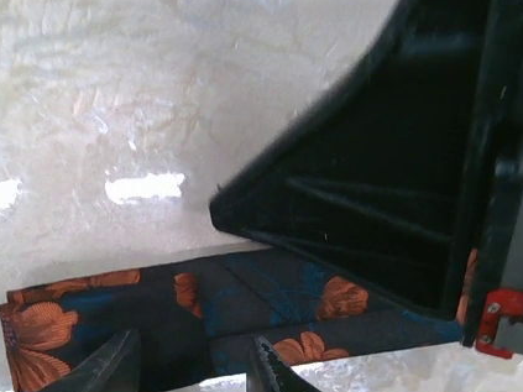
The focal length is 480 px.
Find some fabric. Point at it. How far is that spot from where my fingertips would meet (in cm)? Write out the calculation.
Where the fingertips would meet: at (191, 345), depth ≈ 14.8 cm
Fabric: at (200, 311), depth ≈ 17.6 cm
Ahead = object depth − fingertip depth = 17.6 − 14.8 = 2.8 cm
Right of the fingertips ≈ 0.2 cm
Down from the fingertips ≈ -0.8 cm
Total distance = √(ahead² + right² + down²) = √(2.8² + 0.2² + (-0.8)²) = 2.9 cm
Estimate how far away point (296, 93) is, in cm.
20.0
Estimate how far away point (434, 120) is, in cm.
10.2
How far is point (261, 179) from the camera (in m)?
0.140
